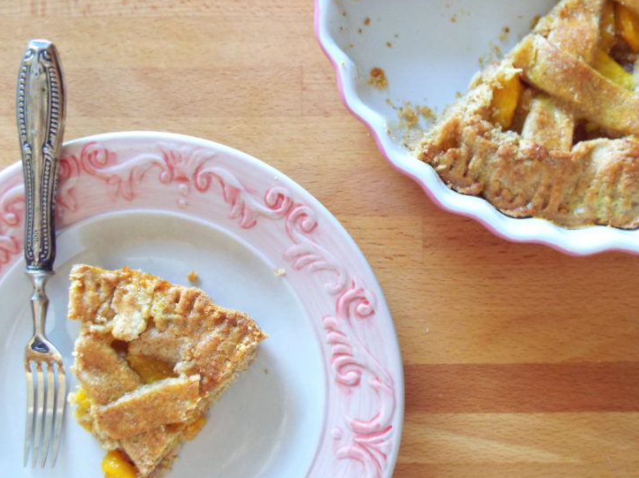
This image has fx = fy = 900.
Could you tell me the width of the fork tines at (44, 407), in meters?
The fork tines at (44, 407): about 0.016 meters.

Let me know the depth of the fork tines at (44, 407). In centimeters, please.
Somewhere near 37.6 centimeters.

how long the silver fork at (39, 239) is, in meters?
around 0.172 meters

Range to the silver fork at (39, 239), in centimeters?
Its depth is about 36.5 centimeters.

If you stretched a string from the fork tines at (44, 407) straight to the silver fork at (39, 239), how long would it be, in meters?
About 0.071 meters, straight-line.

